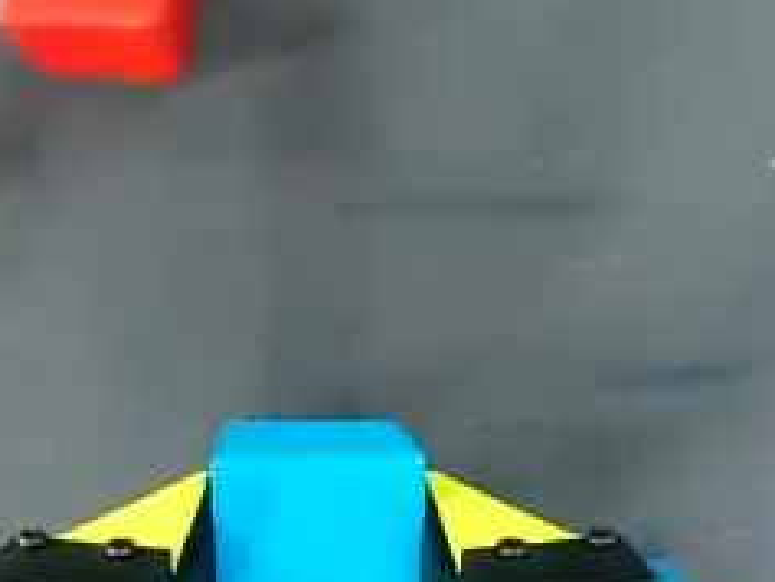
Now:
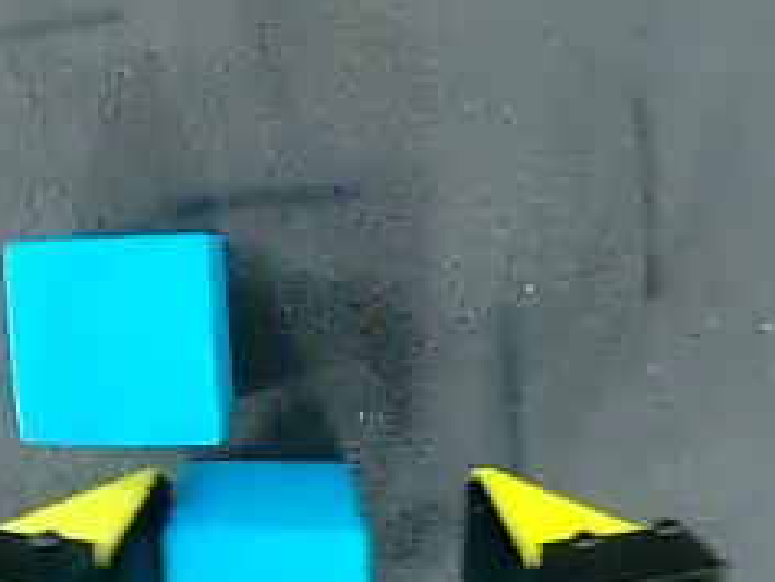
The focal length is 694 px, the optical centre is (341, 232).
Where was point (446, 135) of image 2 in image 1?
out of view
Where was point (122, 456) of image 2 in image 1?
hidden
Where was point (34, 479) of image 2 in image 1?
out of view
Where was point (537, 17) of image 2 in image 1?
out of view
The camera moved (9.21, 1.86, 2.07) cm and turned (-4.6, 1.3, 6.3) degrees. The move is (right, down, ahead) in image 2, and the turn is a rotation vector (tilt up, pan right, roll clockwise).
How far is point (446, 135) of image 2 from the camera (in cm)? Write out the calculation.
In image 1: out of view, so can't triangulate
Depth by eye ≈ 12.6 cm
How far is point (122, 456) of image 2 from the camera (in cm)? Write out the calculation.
In image 1: hidden, so can't triangulate
Depth by eye ≈ 12.0 cm
